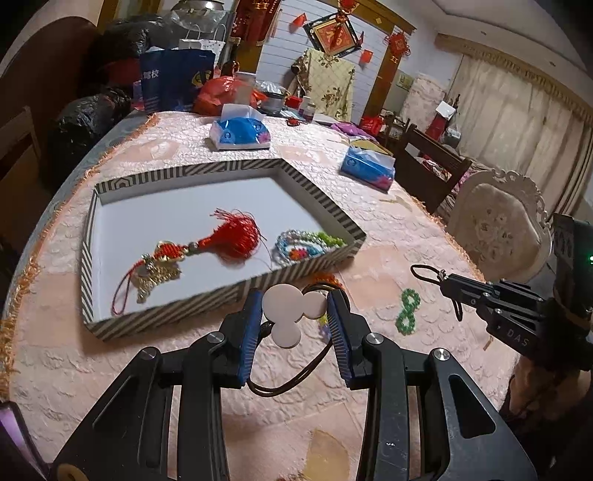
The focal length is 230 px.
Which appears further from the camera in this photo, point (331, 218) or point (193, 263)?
point (331, 218)

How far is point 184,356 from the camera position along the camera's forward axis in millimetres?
71

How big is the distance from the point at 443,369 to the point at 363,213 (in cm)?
37.8

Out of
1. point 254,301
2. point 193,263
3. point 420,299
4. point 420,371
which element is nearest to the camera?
point 420,371

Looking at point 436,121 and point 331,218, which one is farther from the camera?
point 436,121

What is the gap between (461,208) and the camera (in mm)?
749

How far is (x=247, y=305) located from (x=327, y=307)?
1.65 inches

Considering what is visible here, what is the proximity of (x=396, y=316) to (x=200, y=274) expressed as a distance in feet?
0.769

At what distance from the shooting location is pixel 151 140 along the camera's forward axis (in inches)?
17.04

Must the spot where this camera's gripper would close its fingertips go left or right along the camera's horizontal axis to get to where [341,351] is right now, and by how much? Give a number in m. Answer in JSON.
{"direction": "right", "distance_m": 0.019}

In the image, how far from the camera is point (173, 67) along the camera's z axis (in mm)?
544

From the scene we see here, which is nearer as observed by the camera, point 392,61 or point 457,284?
point 457,284

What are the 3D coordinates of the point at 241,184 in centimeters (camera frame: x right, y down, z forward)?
(-8.7, -9.8, 37.0)

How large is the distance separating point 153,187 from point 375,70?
363.1 cm

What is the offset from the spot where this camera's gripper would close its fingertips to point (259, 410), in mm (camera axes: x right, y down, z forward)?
(-27, 100, 15)

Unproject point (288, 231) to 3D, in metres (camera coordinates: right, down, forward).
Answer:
(-0.006, -0.014, 0.293)

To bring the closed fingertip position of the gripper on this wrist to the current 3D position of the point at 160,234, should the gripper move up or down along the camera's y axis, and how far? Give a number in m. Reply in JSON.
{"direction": "up", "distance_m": 0.045}

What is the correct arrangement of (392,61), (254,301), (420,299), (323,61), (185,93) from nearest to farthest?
(254,301)
(420,299)
(185,93)
(323,61)
(392,61)

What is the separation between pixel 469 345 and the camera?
9.26 inches

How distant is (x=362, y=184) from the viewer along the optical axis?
51.2 centimetres

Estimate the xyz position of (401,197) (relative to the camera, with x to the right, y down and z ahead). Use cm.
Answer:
(28.0, -11.7, 54.0)

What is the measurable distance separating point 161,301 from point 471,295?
0.286m

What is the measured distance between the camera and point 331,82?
2.426 m

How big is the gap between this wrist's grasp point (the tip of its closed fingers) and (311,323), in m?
0.104

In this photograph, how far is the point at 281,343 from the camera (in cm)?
10.8

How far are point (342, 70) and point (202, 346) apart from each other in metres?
3.316

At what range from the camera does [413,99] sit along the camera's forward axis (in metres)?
2.736
